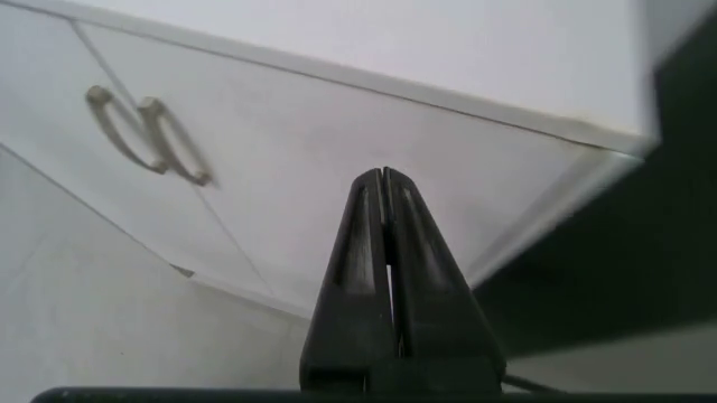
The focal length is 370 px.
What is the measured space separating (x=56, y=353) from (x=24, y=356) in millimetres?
82

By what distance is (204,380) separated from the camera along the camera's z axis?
34.49 inches

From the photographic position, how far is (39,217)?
1.07 metres

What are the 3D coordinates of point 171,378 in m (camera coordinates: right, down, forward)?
(-0.438, 0.426, 0.872)

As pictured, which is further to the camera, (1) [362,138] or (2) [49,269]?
(2) [49,269]

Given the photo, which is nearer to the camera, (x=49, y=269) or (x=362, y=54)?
(x=362, y=54)

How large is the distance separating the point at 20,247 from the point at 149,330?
48.0 cm

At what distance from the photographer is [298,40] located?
0.759 ft

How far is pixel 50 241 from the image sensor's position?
103.3 centimetres

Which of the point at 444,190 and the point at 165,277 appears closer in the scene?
the point at 444,190

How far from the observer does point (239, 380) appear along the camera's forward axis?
86.9 centimetres

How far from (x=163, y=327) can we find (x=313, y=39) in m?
0.92

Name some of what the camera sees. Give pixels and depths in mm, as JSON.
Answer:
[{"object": "handles", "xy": [160, 137], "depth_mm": 332}]

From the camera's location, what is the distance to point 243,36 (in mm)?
233

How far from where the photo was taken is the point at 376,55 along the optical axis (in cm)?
22.7

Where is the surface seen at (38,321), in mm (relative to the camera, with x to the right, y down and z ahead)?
(-808, 308, 932)

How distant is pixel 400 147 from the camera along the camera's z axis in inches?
10.47

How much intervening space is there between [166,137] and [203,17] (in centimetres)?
14.0
